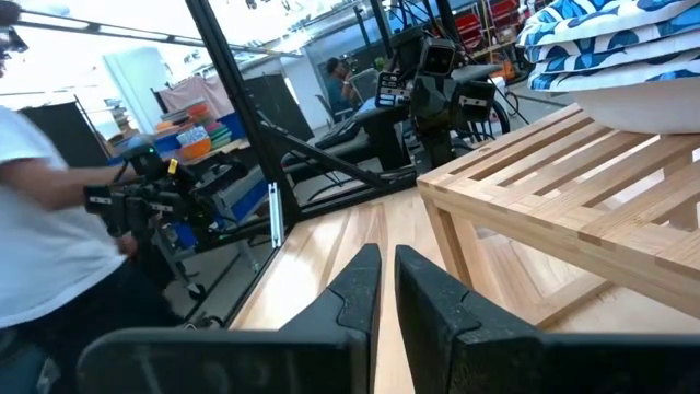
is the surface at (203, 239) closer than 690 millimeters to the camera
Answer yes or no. no
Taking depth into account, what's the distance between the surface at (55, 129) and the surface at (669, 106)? 3855 millimeters
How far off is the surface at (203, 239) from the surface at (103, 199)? 247 millimeters
